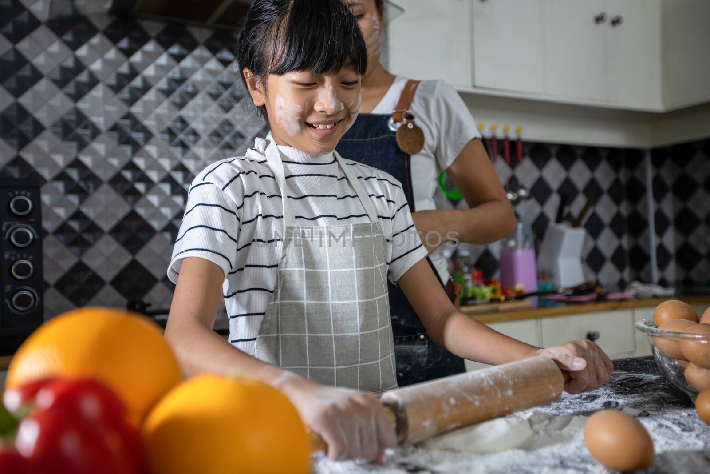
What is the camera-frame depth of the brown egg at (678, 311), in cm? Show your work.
Opposite edges: (653, 319), (697, 315)
True size across the view: about 6.0 cm
Size in the image = sqrt((697 - 653)^2 + (319 - 315)^2) = 44 px
Focal length: about 590 px
Depth = focal length * true size / size in the image = 590 * 6.0 / 44 = 80.5 cm
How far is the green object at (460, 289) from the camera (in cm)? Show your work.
Opposite edges: (454, 271), (459, 305)
True size across the view: about 13.0 cm
Size in the image = sqrt((459 - 454)^2 + (305 - 271)^2) = 34 px
Depth = focal length * true size / size in the image = 590 * 13.0 / 34 = 225.6 cm
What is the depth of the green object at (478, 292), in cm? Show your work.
Opposite edges: (467, 291), (491, 292)
True size across the view: about 9.0 cm
Size in the image = sqrt((491 - 467)^2 + (292 - 291)^2) = 24 px
Depth = focal length * true size / size in the image = 590 * 9.0 / 24 = 221.2 cm
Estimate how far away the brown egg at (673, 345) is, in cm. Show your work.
Opposite edges: (686, 319), (671, 358)
True size across the view: about 5.0 cm
Size in the image = sqrt((686 - 671)^2 + (358 - 319)^2) = 42 px
Depth = focal length * true size / size in the image = 590 * 5.0 / 42 = 70.2 cm
